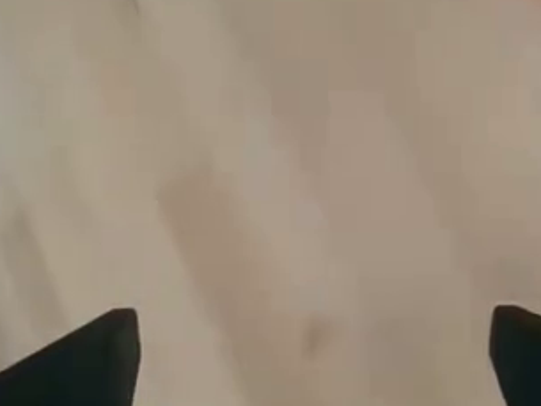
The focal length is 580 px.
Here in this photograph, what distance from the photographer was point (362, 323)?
30.0 centimetres

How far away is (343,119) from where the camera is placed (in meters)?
0.321

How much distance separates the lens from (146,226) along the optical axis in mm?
360

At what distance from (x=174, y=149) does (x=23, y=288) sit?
5.78 inches

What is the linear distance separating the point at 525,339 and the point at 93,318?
319mm

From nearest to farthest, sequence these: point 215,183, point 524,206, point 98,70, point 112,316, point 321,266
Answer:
point 112,316, point 524,206, point 321,266, point 215,183, point 98,70

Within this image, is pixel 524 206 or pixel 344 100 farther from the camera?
pixel 344 100

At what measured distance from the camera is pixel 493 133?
29.0cm

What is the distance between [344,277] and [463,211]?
0.231 ft

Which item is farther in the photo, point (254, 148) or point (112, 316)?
point (254, 148)

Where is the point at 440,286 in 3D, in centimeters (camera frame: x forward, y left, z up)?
(28.9, -8.6, -4.2)

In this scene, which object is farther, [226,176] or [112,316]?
[226,176]

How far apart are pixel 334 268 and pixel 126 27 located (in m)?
0.214

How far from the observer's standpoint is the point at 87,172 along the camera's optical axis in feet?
1.255

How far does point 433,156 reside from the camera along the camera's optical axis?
29.9 centimetres

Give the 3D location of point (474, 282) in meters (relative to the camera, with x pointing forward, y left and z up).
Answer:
(0.283, -0.102, -0.040)

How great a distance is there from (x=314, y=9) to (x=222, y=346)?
0.664ft

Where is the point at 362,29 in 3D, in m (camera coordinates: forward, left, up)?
(0.324, -0.051, 0.097)

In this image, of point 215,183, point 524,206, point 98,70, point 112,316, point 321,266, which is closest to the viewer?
point 112,316

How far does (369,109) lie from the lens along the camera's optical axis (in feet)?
1.036

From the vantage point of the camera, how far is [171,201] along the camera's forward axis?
0.355m

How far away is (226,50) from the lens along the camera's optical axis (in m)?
0.355
